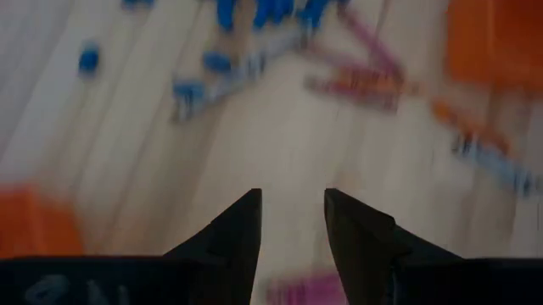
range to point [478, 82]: 10.3 inches
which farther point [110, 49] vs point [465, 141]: point [465, 141]
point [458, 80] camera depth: 10.4 inches
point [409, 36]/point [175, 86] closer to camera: point [175, 86]
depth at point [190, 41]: 9.3 inches
